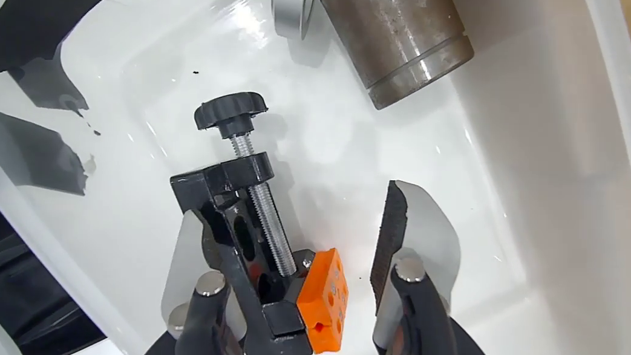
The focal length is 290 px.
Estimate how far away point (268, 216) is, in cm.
13.5
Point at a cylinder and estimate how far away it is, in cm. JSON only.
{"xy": [386, 0], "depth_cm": 11.1}
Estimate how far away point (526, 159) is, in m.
0.145
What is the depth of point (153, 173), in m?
0.180
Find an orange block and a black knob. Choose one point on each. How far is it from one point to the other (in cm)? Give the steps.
Orange block: pixel (322, 302), depth ~ 13.3 cm
Black knob: pixel (230, 112), depth ~ 12.2 cm
Offset in the image plane ~ 9.2 cm
Depth offset = 13.3 - 12.2 = 1.1 cm
Total distance = sqrt(offset in the image plane**2 + depth offset**2) = sqrt(9.2**2 + 1.1**2) = 9.3 cm
